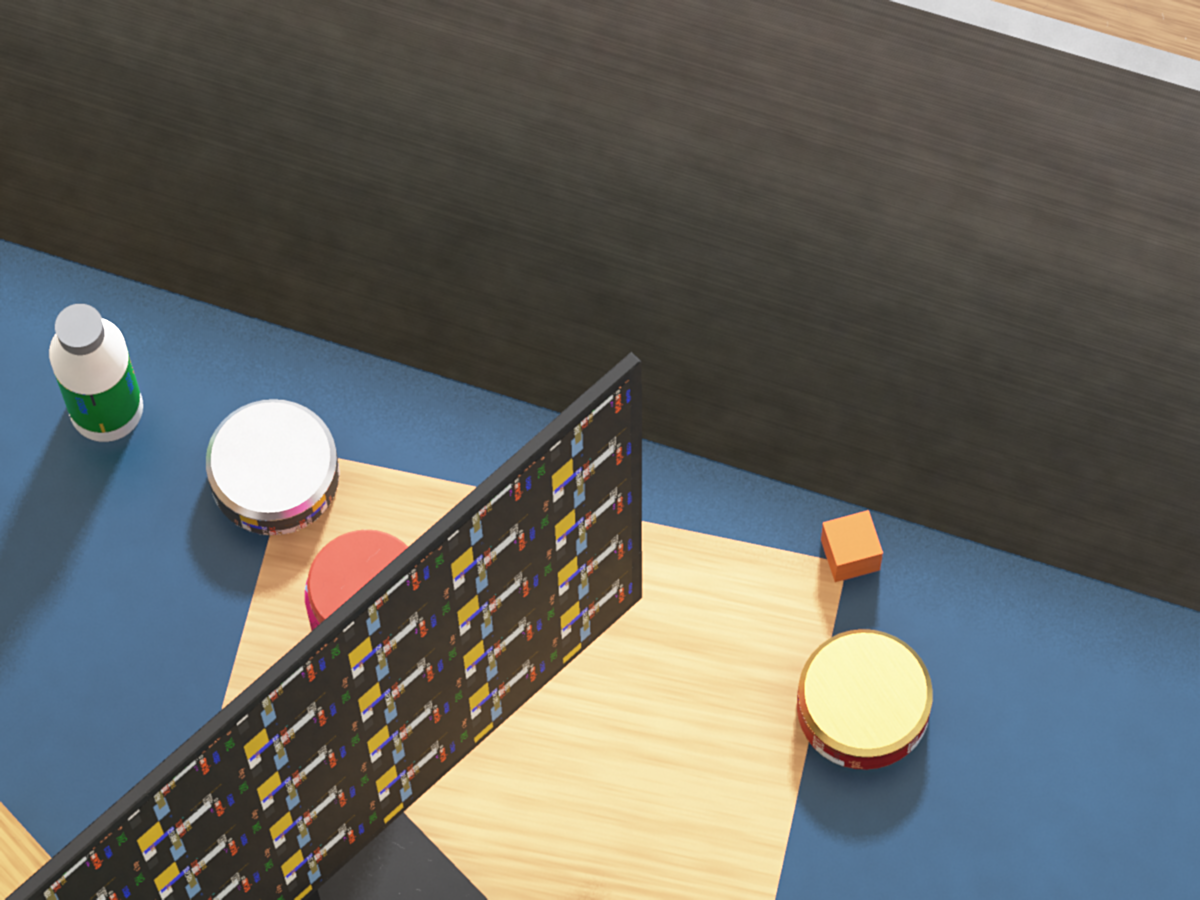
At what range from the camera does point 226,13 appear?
272.2 cm

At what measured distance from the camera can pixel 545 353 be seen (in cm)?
309.0

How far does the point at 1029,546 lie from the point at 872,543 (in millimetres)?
691

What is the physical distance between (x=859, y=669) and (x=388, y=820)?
0.328 m

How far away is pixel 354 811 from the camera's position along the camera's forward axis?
2217 mm

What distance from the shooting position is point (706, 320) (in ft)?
9.596

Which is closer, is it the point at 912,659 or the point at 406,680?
the point at 406,680

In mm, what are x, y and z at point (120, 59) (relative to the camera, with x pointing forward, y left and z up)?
(2852, 359, 292)

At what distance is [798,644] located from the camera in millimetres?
2455

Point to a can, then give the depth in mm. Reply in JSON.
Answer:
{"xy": [864, 699], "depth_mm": 2404}

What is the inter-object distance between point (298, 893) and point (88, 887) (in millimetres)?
306

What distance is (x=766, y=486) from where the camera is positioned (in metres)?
2.498

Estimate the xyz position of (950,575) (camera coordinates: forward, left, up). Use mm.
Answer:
(2473, -227, -81)

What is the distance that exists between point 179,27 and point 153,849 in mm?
932

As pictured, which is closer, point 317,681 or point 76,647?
point 317,681

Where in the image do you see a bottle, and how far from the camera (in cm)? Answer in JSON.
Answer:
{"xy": [95, 374], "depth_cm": 242.6}

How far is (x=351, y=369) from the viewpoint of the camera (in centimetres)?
253.4

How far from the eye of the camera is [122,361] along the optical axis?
95.94 inches

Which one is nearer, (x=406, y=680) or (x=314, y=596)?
(x=406, y=680)
